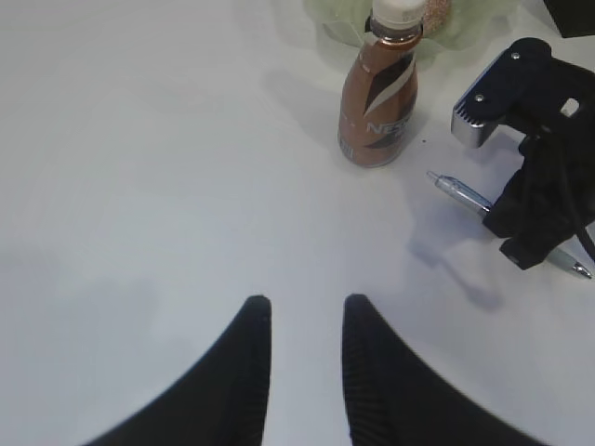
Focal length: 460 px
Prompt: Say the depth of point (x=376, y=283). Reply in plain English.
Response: Point (x=376, y=283) sits about 365mm away.

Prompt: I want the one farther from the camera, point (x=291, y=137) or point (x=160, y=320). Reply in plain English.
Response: It would be point (x=291, y=137).

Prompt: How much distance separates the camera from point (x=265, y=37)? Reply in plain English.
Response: 486mm, roughly.

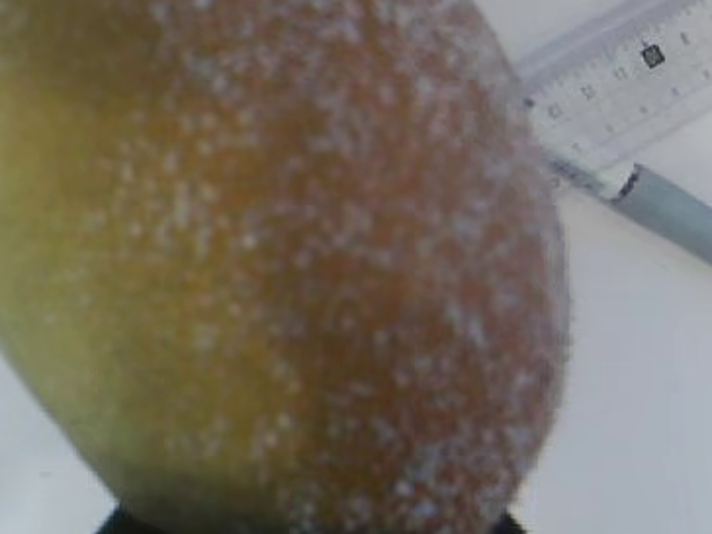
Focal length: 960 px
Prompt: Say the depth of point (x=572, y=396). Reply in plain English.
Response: Point (x=572, y=396) sits about 245mm away.

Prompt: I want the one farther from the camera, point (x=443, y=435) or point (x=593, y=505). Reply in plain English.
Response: It would be point (x=593, y=505).

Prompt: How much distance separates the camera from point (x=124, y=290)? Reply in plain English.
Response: 76mm, roughly.

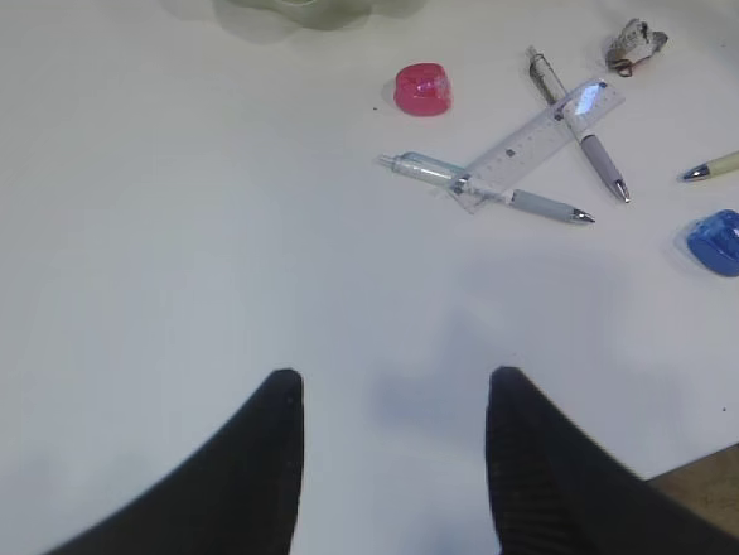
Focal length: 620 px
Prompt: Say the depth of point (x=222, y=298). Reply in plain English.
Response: Point (x=222, y=298) sits about 378mm away.

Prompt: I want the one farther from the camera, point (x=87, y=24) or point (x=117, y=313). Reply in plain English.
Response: It would be point (x=87, y=24).

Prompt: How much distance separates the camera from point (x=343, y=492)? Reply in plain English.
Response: 331mm, roughly.

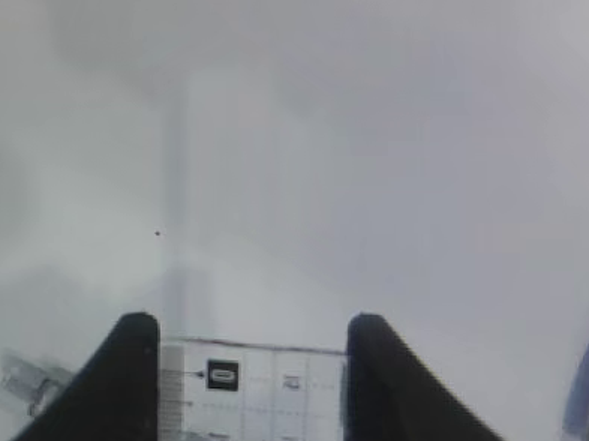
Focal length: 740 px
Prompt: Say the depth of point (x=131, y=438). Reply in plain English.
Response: Point (x=131, y=438) sits about 95mm away.

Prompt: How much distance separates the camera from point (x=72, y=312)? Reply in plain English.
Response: 199mm, roughly.

